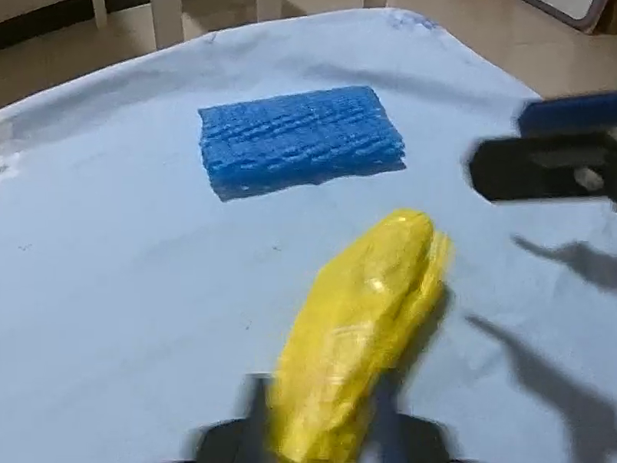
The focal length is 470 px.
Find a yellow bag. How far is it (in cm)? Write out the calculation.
Location: (372, 296)
Edges: (298, 314), (395, 362)
Apparent size = sqrt((395 - 298)^2 + (362 - 314)^2) = 108 px
Actual size: about 3.1 cm
Depth = focal length * actual size / apparent size = 470 * 3.1 / 108 = 13.5 cm
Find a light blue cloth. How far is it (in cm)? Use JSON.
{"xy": [22, 310], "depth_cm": 15.3}
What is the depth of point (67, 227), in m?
0.180
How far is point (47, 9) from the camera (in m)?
1.343
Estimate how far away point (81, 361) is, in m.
0.143
